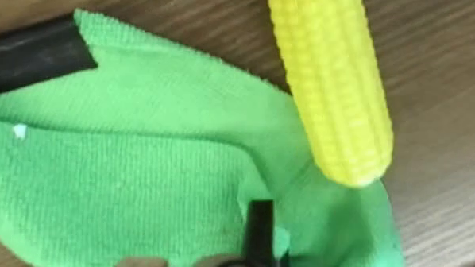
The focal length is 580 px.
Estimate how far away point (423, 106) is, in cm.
25.5
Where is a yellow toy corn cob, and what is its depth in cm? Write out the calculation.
Position in the image: (317, 11)
Endpoints: (286, 71), (373, 48)
Apparent span = √((373 − 286)² + (71 − 48)²) = 90 px
True span ≈ 3.3 cm
Distance from the camera = focal length × true span / apparent span = 580 × 3.3 / 90 = 21.3 cm
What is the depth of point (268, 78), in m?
0.24
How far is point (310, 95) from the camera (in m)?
0.22
